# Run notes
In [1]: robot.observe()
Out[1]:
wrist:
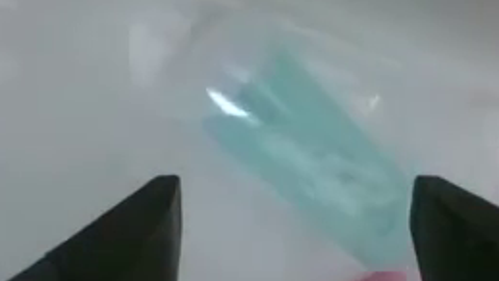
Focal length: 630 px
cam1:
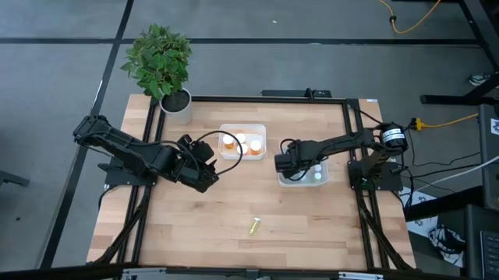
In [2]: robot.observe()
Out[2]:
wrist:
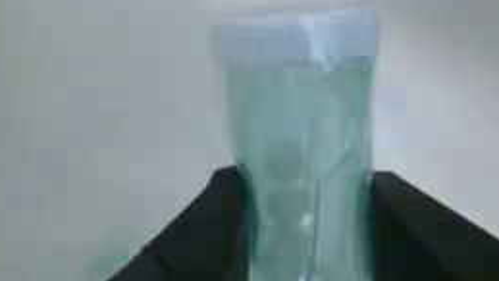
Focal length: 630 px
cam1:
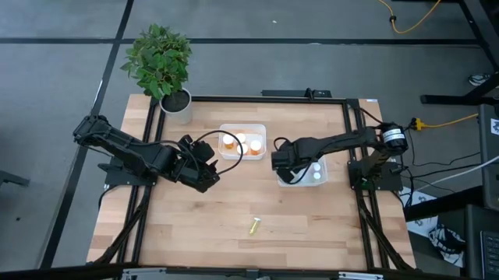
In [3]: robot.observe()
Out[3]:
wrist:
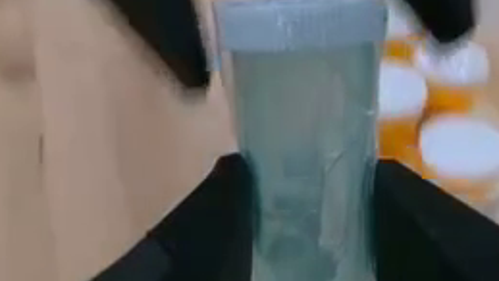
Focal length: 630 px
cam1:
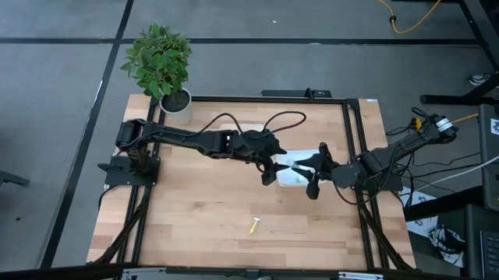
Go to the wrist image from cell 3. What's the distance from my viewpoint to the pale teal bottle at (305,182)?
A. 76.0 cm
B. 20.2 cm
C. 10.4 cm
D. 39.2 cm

C

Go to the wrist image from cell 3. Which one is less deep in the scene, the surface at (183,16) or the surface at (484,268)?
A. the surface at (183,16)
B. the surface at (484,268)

B

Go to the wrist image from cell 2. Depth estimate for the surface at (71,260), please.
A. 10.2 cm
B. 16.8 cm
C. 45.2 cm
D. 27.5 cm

B

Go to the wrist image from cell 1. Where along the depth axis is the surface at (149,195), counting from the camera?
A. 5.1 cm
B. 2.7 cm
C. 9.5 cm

C

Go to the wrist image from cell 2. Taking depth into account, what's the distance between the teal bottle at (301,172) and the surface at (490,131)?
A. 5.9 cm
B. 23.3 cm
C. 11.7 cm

C

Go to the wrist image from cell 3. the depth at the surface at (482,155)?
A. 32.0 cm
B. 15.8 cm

A

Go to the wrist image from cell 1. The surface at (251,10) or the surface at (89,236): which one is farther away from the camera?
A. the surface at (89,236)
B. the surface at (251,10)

B

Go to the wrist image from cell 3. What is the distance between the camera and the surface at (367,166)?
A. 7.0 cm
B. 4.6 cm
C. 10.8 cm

C

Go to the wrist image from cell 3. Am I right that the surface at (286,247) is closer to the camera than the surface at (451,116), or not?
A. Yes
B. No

A

